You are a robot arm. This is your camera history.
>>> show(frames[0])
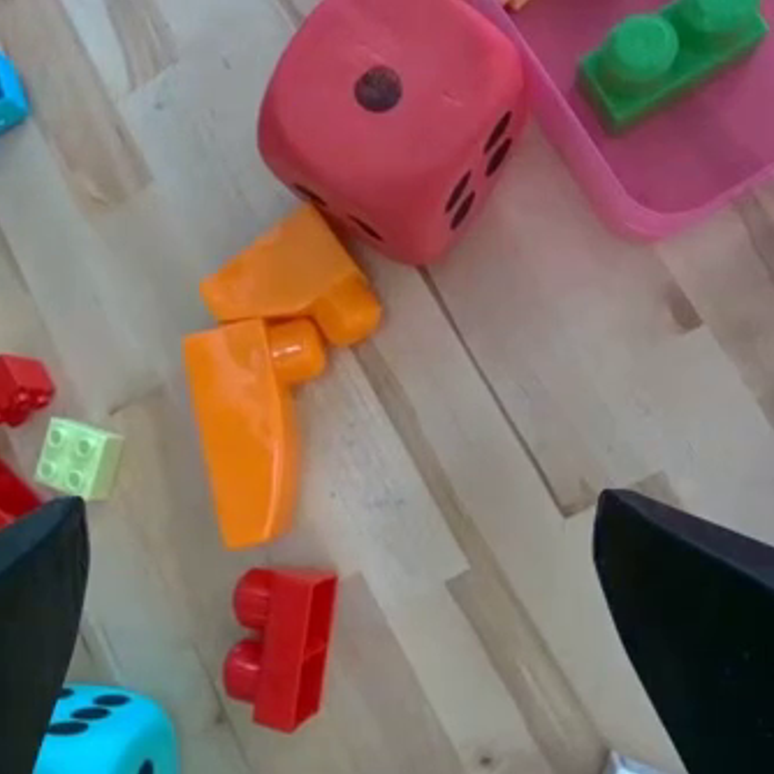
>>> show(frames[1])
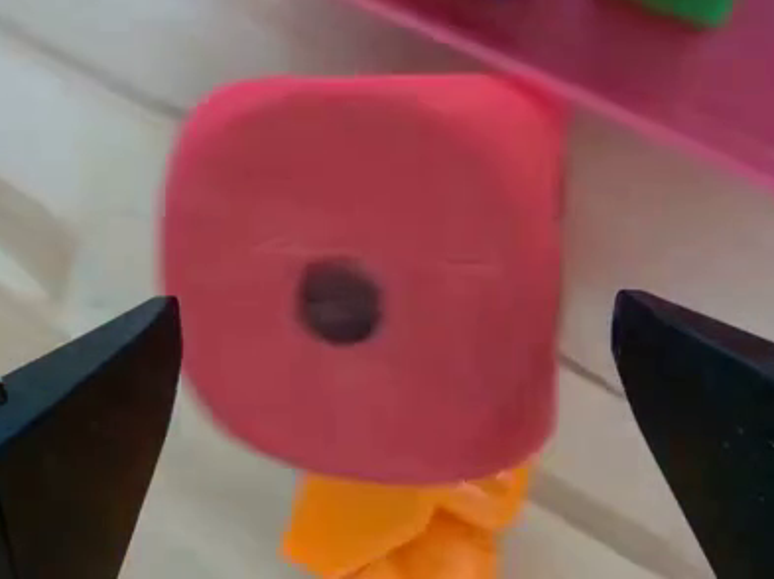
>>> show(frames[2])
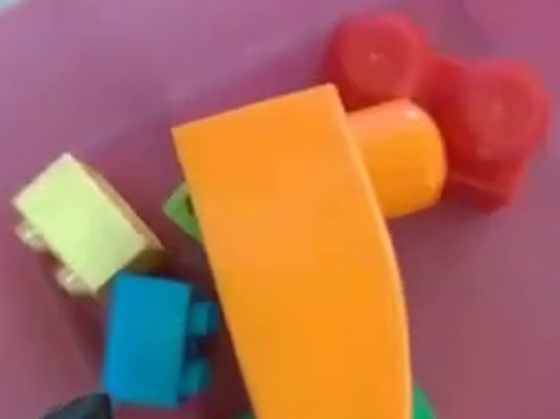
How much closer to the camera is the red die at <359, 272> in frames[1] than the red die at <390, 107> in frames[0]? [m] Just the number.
0.147
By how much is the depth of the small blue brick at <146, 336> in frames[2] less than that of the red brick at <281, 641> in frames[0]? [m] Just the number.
0.132
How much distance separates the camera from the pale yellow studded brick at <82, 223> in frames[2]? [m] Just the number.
0.182
